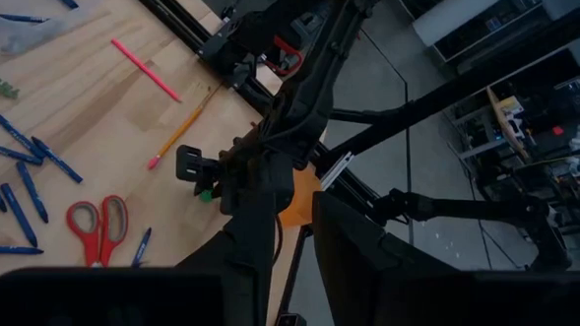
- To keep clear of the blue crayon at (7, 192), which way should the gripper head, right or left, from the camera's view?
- right
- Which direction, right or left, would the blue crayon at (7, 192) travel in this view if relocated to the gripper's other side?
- right
